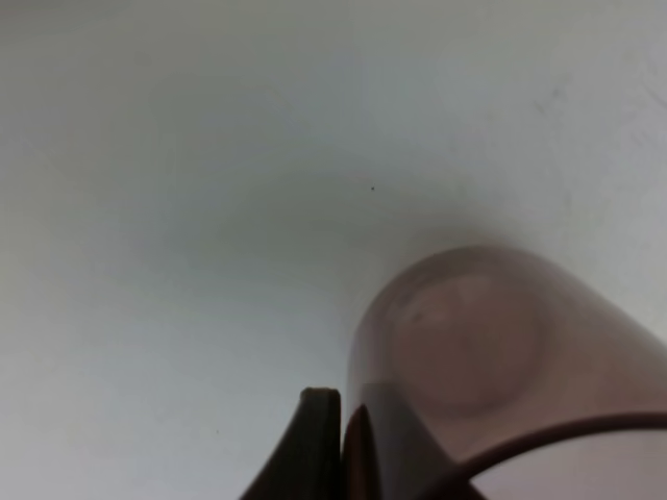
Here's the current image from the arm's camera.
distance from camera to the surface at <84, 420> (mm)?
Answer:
Somewhere near 165 mm.
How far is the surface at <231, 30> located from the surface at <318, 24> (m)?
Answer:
That's roughly 0.019 m.
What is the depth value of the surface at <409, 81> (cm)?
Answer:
I'd say 14.5 cm.
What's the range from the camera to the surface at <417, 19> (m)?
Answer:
It's 0.141 m away.
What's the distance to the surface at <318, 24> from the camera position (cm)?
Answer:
Depth: 14.0 cm.
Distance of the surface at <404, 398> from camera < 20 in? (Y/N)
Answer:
Y
